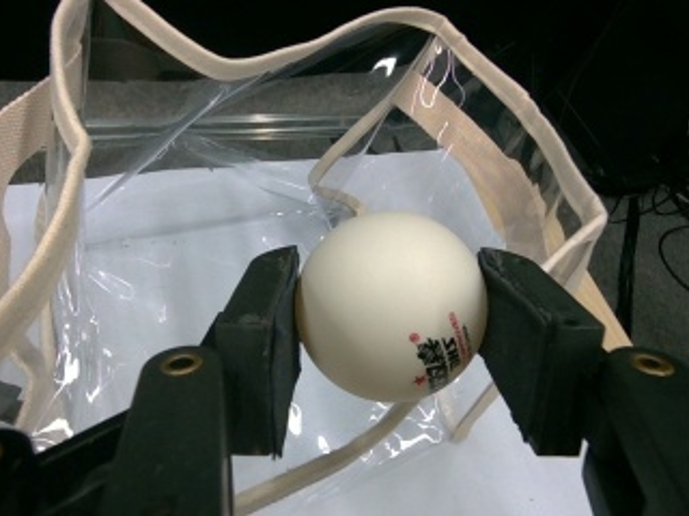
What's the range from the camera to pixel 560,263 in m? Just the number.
0.161

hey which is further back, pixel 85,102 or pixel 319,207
pixel 319,207

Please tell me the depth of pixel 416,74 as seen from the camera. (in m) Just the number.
0.305

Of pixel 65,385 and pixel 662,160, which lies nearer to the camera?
pixel 65,385

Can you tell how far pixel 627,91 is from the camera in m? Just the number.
1.286

